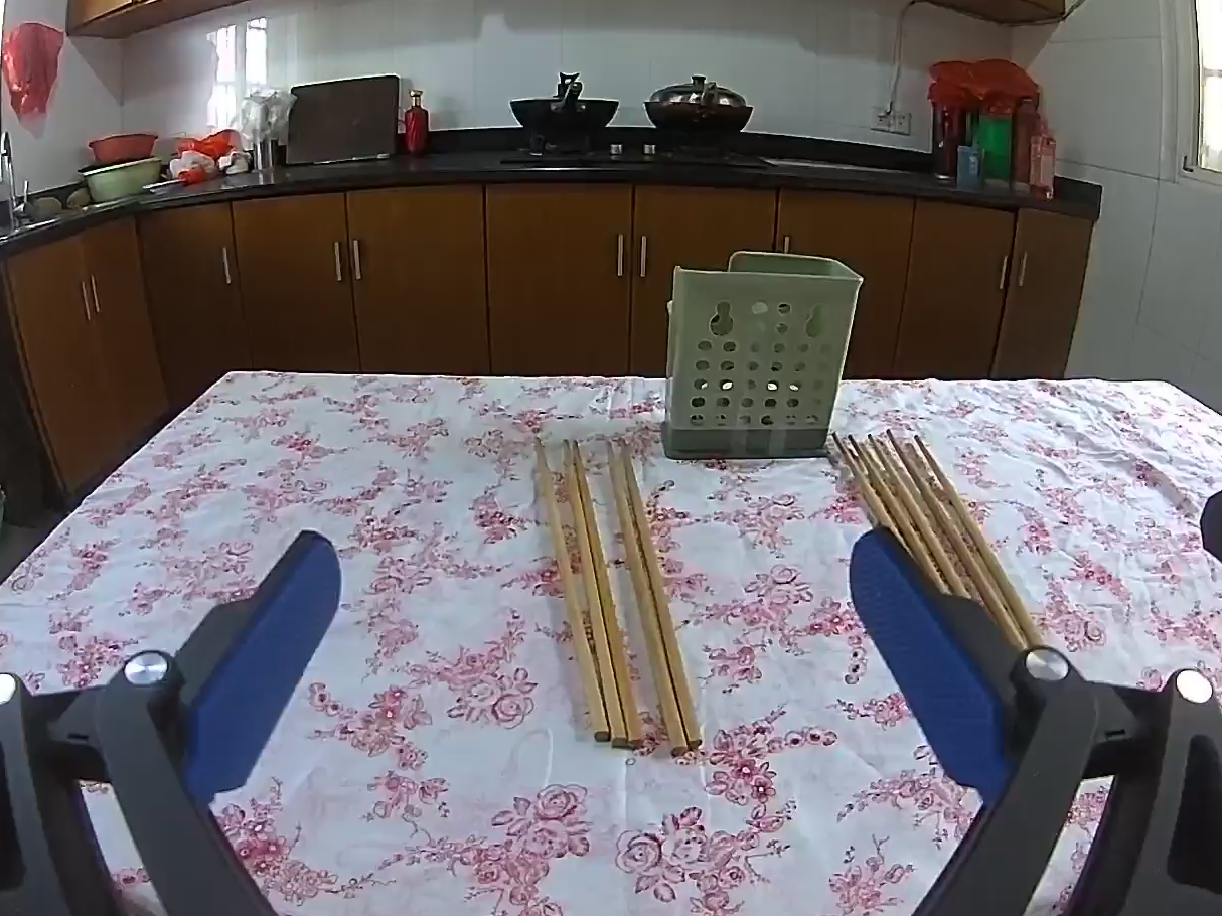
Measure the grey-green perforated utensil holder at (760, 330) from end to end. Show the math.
True span ≈ 15.2 cm
Edge pixels: (758, 457), (766, 253)
Apparent span = √((766 − 758)² + (457 − 253)²) = 204 px
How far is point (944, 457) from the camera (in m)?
0.441
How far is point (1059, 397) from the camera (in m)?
0.550
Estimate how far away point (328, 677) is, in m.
0.241
